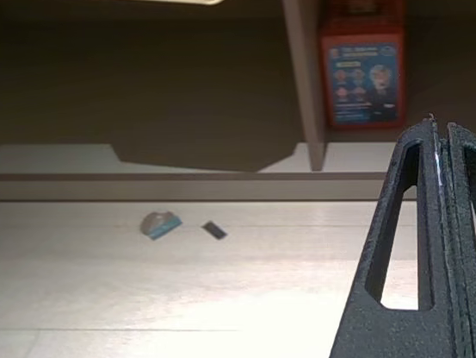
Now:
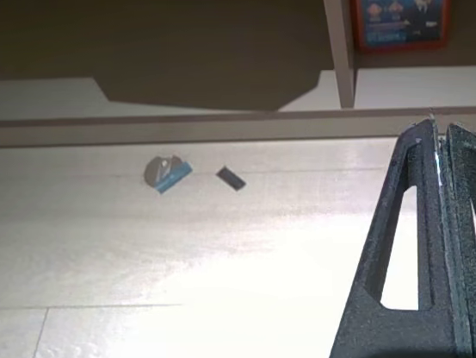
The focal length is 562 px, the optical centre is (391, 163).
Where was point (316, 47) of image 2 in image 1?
[290, 124]
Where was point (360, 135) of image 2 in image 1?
[327, 198]
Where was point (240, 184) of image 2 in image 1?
[222, 234]
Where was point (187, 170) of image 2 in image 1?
[177, 222]
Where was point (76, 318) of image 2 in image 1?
[62, 339]
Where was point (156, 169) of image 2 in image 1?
[151, 221]
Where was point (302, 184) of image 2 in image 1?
[275, 235]
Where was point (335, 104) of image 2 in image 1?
[306, 168]
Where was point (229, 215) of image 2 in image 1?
[209, 259]
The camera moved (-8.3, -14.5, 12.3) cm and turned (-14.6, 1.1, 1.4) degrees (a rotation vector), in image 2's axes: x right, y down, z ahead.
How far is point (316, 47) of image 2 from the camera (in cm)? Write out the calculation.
Match in image 1: (290, 124)
Lens distortion: small
Corrected for the turn = (290, 124) rotated by (14.6, -1.1, -1.4) degrees = (270, -23)
Disparity in y = -23 - 47 = -70 px
Pixels from centre = -23 - 163 = -186 px
Depth = (focal length * move down - pixels from centre * move ahead) / disparity = (562 * (-14.5) - (-186) * 12.3) / (-70) = (-8149 - (-2287.8)) / (-70) = -5861.2 / (-70) = 83.7 cm
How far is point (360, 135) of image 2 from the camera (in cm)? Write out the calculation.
Match in image 1: (327, 198)
Lens distortion: small
Corrected for the turn = (327, 198) rotated by (14.6, -1.1, -1.4) degrees = (314, 55)
Disparity in y = 55 - 135 = -80 px
Pixels from centre = 55 - 163 = -108 px
Depth = (focal length * move down - pixels from centre * move ahead) / disparity = (562 * (-14.5) - (-108) * 12.3) / (-80) = (-8149 - (-1328.4)) / (-80) = -6820.6 / (-80) = 85.3 cm
